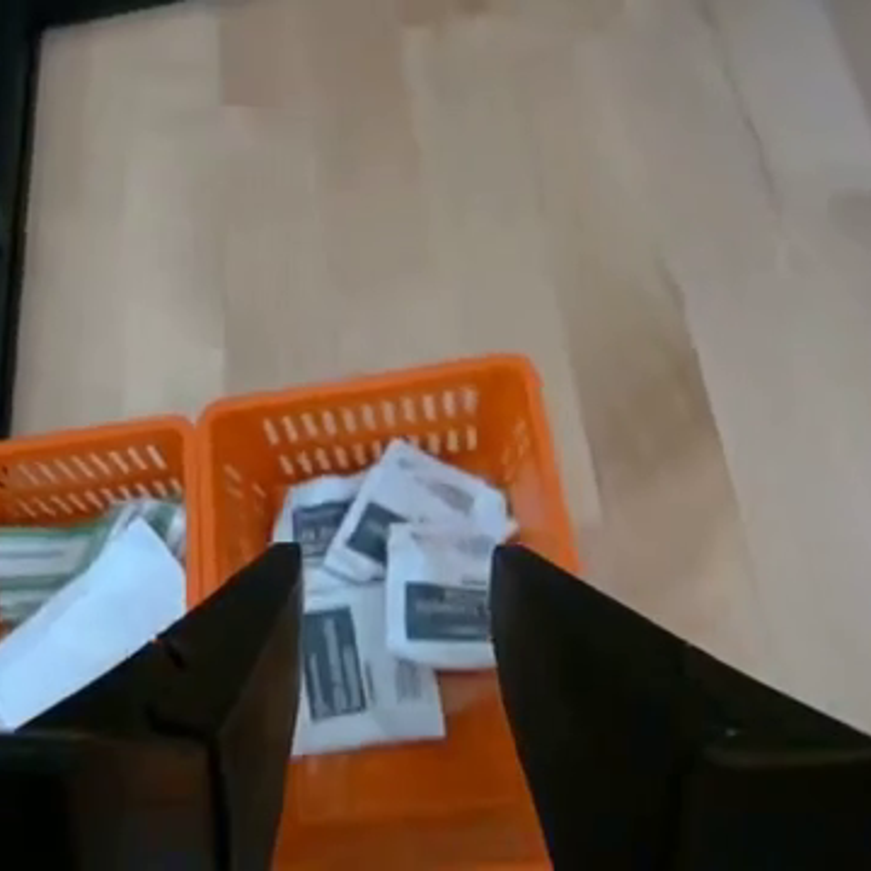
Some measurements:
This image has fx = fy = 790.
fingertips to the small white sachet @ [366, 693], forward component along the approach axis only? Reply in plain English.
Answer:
0.125 meters along the approach axis.
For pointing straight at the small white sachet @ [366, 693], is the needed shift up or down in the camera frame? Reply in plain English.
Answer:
I'd say down.
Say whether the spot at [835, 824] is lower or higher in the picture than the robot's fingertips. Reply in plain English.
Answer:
In the picture, the spot at [835, 824] appears lower than the robot's fingertips.
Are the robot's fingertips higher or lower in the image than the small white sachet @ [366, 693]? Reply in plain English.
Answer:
The robot's fingertips are higher in the image.
